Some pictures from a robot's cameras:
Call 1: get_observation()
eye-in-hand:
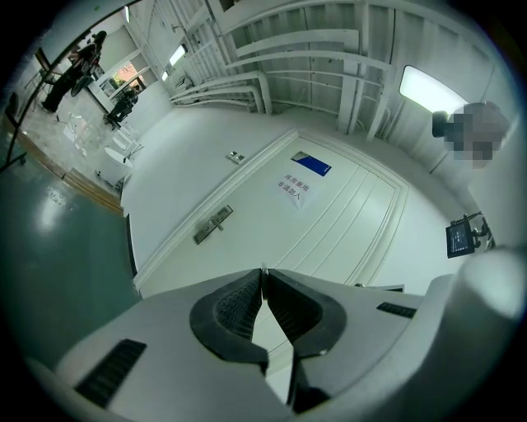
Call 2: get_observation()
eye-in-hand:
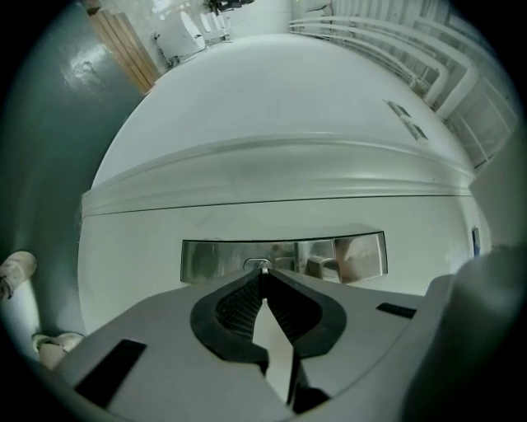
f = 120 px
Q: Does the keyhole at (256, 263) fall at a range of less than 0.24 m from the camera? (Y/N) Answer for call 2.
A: Y
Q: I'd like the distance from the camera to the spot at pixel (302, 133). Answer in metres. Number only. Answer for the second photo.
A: 0.188
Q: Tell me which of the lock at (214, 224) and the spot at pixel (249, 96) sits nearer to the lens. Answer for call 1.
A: lock at (214, 224)
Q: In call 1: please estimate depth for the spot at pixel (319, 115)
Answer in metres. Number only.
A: 1.128
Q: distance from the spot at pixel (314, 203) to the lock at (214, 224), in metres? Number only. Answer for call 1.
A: 0.653
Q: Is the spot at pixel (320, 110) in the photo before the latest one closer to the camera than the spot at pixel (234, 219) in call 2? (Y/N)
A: N
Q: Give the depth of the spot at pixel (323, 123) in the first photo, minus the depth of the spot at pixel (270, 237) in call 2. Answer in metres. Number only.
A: 0.875
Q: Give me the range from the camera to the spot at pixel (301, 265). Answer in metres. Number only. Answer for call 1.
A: 0.589
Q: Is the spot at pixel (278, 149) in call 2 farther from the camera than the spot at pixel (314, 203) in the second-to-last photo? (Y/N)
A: N
